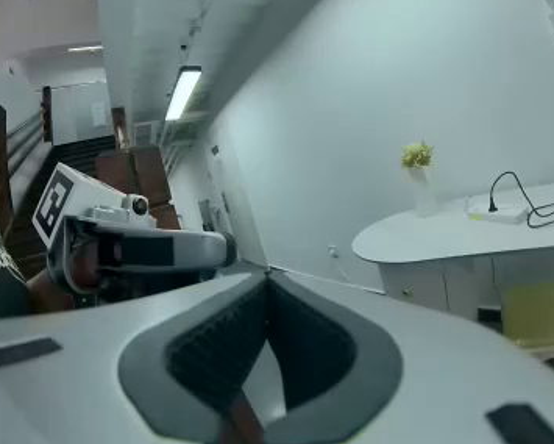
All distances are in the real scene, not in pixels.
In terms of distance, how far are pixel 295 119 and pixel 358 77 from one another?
2.165 ft

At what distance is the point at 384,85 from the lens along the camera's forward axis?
109.6cm

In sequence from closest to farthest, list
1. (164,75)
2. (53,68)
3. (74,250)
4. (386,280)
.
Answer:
1. (74,250)
2. (386,280)
3. (164,75)
4. (53,68)

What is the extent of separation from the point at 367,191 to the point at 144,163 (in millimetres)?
1338

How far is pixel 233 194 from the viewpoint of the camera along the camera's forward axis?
320.4 cm

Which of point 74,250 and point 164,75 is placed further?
point 164,75

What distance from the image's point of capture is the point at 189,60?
1.964m

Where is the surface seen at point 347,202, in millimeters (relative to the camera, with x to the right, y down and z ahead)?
(500, -127, 1659)

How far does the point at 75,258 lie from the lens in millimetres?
145

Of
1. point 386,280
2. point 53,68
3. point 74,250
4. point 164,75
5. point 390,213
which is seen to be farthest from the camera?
point 53,68

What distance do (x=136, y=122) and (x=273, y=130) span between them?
2.191 m

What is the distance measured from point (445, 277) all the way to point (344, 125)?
3.535ft

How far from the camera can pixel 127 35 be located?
1083 millimetres

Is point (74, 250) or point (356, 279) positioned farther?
point (356, 279)

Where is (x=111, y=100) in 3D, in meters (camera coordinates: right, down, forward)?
(-1.691, -1.130, 1.840)

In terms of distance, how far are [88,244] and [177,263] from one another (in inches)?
3.03

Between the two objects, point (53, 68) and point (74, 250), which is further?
point (53, 68)

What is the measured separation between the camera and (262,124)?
212.3 cm

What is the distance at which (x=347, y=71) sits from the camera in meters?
1.231

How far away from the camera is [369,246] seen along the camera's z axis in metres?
0.973

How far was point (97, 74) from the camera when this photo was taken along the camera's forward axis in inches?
129.96

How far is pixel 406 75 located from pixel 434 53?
0.185 meters

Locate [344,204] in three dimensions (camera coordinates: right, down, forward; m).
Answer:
(0.484, -0.118, 1.686)
